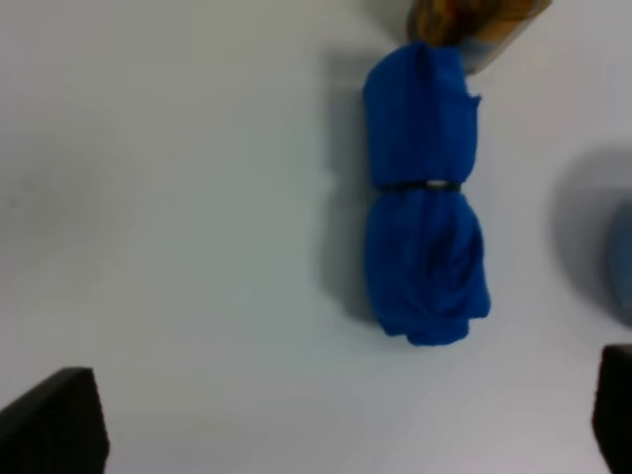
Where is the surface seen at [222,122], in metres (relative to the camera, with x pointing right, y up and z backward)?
(-0.054, 0.065, -0.330)

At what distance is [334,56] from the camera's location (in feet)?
1.150

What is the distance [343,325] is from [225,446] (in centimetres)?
8.6

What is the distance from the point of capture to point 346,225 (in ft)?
1.101

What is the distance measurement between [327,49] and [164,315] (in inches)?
6.95

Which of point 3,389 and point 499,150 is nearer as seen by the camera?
point 3,389

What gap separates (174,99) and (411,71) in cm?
12.8

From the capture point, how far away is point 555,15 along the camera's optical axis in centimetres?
39.0

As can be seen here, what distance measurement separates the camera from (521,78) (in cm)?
37.8

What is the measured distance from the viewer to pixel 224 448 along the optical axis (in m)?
0.303

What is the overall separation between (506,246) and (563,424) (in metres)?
0.106

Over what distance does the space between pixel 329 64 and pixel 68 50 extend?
0.462ft

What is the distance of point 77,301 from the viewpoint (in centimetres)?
29.9

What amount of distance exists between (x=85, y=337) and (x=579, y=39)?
13.63 inches

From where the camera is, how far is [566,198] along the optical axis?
371 mm

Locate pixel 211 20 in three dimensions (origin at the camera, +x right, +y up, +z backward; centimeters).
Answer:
(-6.1, 12.3, -33.7)

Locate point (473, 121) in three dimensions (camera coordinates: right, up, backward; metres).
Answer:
(0.075, 0.059, -0.298)

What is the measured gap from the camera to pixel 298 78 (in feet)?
1.127

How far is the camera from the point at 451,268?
0.280 m
